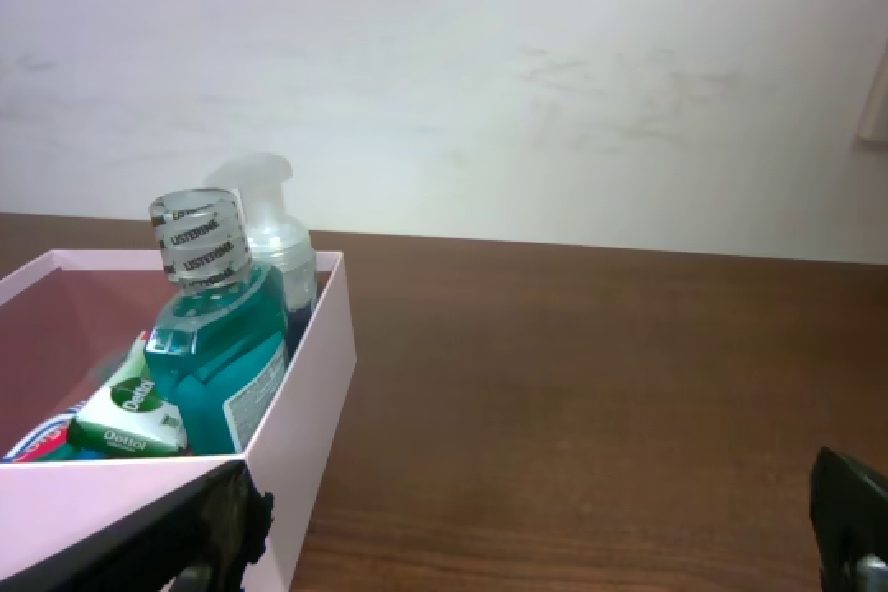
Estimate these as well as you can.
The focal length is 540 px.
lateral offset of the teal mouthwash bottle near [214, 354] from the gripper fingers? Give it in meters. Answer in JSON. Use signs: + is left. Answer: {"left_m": 0.123}
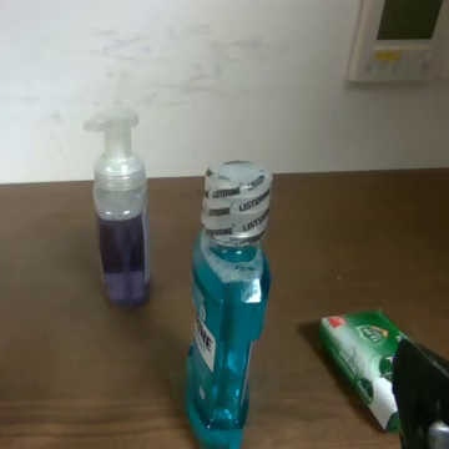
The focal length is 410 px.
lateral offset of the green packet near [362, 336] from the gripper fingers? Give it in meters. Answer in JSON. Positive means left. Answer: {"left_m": -0.142}
